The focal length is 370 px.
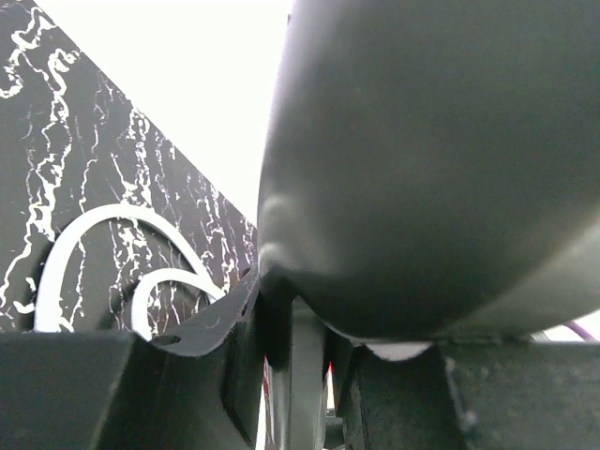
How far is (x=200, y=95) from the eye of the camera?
1.976ft

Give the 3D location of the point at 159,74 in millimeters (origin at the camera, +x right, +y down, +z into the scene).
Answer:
(-218, -237, 559)

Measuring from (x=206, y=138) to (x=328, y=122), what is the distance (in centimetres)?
64.4

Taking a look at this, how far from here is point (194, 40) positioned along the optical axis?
1.749 feet

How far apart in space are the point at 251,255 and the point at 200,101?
1.076 ft

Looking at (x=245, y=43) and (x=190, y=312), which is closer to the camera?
(x=190, y=312)

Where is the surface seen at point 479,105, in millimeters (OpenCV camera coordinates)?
(24, -17, 49)

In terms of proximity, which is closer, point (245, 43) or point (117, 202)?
point (117, 202)

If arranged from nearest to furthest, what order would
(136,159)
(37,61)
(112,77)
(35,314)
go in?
(35,314), (37,61), (136,159), (112,77)

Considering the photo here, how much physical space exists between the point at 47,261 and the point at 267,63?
442 mm

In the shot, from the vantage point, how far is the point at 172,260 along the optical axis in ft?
1.57

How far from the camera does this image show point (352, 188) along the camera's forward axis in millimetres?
66

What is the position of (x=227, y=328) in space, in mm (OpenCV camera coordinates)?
(-16, 22, 81)

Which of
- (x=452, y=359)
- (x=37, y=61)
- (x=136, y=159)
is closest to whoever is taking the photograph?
(x=452, y=359)

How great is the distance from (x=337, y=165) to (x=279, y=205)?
0.070 ft

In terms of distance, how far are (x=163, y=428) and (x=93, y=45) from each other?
0.60m

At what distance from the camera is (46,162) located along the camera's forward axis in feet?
1.14

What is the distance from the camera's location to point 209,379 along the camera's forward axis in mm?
60

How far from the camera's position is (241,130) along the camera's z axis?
0.68 meters

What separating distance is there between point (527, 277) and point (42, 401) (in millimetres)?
58

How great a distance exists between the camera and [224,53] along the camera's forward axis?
1.837 ft

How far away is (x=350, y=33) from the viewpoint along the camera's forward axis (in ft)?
0.21
